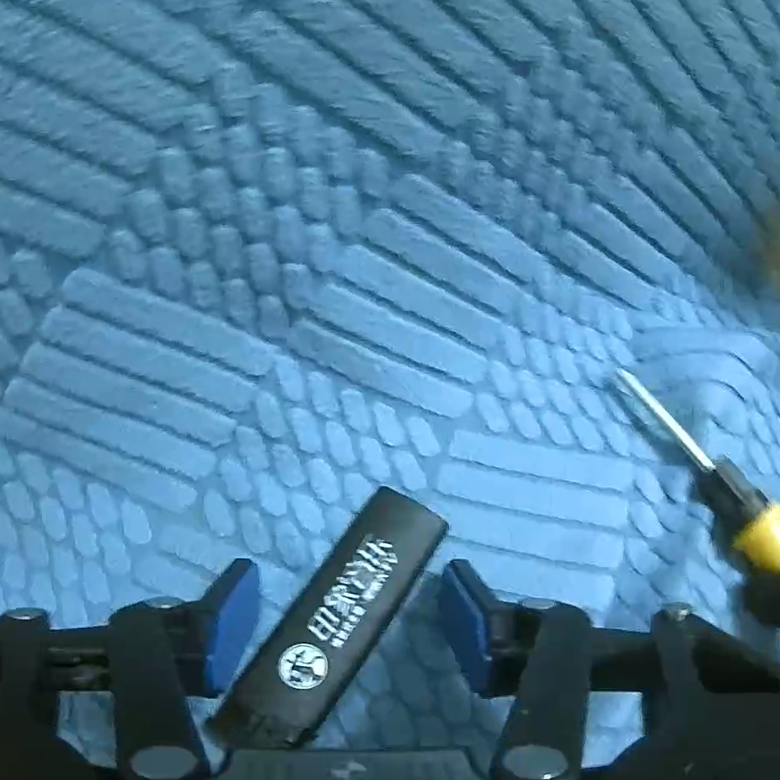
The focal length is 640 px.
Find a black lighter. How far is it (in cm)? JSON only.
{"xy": [337, 617], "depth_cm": 15.5}
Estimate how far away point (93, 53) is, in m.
0.111
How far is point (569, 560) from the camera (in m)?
0.172
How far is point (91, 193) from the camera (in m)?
0.135
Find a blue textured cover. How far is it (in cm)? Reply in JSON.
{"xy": [269, 195], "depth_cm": 15.6}
